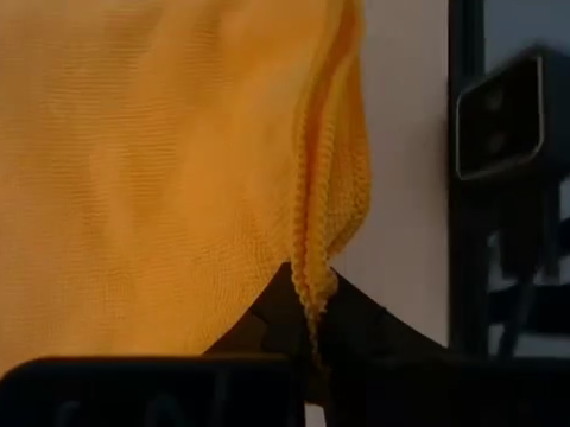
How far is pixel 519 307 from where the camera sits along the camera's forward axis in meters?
0.158

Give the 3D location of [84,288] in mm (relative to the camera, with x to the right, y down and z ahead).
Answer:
(-76, 29, 142)

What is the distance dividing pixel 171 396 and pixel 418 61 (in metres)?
0.202

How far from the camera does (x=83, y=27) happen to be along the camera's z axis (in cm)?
15.3

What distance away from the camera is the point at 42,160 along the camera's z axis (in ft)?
0.483

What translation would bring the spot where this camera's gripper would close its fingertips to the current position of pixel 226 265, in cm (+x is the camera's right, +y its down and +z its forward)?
(-2.8, -0.2, 2.7)

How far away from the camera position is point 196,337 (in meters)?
0.135

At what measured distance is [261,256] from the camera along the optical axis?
0.131 metres

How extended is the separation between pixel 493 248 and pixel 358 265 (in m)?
0.066

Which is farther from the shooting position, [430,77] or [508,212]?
[430,77]

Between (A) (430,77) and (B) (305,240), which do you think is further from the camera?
(A) (430,77)

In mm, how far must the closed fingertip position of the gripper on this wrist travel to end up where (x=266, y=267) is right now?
24

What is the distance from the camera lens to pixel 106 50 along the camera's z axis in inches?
6.07

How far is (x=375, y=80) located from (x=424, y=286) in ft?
0.332

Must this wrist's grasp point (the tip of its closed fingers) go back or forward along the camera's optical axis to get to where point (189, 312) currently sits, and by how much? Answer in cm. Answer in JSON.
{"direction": "forward", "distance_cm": 2.8}

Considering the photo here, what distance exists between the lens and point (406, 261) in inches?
6.92

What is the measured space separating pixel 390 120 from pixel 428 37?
0.174 ft

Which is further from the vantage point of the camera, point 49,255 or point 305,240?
point 49,255

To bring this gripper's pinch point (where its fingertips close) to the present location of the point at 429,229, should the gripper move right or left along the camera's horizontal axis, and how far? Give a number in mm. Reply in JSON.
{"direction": "right", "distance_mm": 60}

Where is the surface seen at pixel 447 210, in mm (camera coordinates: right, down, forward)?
(77, -1, 184)

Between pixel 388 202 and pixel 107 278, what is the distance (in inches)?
4.90

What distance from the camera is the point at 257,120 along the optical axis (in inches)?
5.77

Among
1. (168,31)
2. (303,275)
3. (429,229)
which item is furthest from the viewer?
(429,229)

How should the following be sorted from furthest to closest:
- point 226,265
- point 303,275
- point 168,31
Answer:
point 168,31 > point 226,265 > point 303,275

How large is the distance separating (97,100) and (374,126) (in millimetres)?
122

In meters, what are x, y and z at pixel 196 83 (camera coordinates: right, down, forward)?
(-0.036, -0.053, 0.157)

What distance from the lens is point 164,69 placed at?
0.511ft
